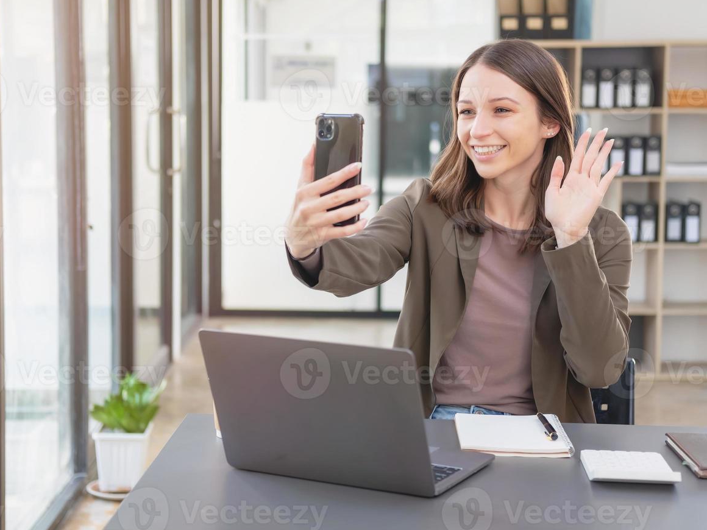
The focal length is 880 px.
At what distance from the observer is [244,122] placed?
19.2 ft

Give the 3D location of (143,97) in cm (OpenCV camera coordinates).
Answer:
(-92, -73, 383)

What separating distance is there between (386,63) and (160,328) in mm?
2393

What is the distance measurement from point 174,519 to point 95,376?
2.35 m

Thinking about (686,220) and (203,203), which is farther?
(203,203)

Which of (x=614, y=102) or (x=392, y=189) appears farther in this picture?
(x=392, y=189)

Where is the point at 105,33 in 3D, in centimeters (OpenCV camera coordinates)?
(-92, -86, 325)

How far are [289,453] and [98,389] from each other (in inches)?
91.5

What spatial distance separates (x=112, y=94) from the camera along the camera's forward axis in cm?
335

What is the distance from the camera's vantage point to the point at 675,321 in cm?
472

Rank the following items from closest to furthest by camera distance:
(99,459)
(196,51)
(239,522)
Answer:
(239,522) → (99,459) → (196,51)

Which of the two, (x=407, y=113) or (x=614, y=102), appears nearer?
(x=614, y=102)

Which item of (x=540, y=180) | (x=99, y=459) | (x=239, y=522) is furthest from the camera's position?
(x=99, y=459)

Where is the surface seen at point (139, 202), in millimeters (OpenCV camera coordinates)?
(-923, -269, 3779)

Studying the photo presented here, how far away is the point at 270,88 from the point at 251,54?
256 millimetres

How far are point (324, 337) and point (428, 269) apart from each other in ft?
12.0

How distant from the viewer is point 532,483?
1136 mm

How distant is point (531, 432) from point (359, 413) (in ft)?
1.24

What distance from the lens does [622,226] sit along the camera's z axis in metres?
1.74

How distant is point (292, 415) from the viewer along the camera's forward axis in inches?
42.6

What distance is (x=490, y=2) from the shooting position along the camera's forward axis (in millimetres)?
5715

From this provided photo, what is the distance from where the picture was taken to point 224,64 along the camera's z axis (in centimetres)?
578

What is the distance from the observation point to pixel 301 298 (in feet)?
19.9
